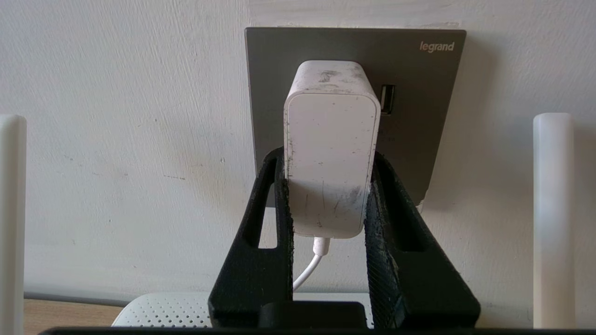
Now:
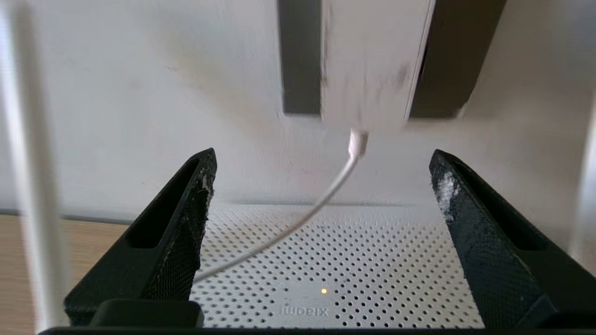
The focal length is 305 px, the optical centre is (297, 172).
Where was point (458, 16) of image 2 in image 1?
[421, 125]
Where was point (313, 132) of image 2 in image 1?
hidden
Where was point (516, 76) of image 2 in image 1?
[477, 173]
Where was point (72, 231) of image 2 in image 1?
[43, 307]
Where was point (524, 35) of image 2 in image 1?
[480, 140]
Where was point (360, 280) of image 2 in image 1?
out of view
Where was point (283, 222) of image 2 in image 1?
hidden
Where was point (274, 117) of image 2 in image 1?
hidden
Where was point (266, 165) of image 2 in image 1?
hidden
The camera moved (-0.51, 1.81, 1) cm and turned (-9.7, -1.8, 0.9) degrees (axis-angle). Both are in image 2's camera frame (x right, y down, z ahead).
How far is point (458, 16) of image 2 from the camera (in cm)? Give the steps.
Same point in image 1: (421, 125)
Lens distortion: small
Without the rotation = (421, 125) rotated by (9.7, 1.8, -0.9) degrees = (437, 67)
Parallax in y = 67 - 16 = 51 px
Pixels from centre = 67 - 172 = -105 px
Depth = (focal length * move down - pixels from centre * move ahead) / parallax = (305 * 1.81 - (-105) * 1) / 51 = (552.05 - (-105)) / 51 = 657.05 / 51 = 12.9 cm
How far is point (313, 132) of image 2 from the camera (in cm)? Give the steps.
Same point in image 1: hidden, so can't triangulate
Depth by eye: about 17.7 cm
